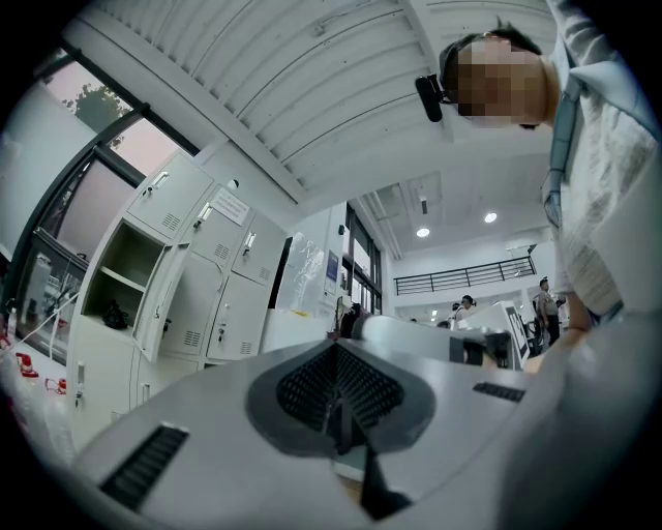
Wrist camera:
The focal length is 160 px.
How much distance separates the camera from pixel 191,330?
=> 0.52 m
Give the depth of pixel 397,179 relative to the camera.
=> 1.33 m
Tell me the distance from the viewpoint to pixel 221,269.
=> 0.70 m
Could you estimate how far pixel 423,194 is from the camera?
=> 3.67 m
